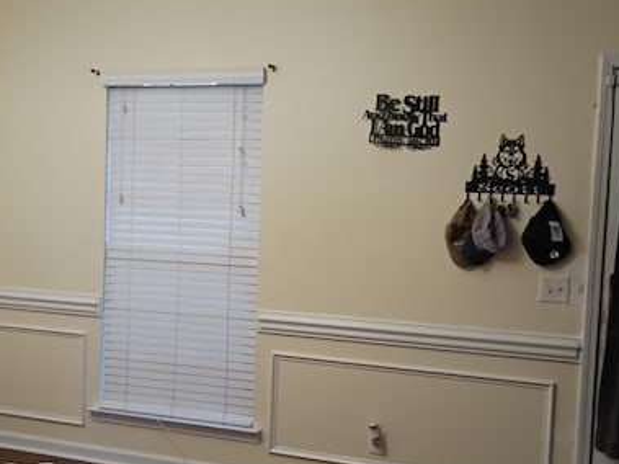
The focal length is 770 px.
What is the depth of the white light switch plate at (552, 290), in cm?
328.1
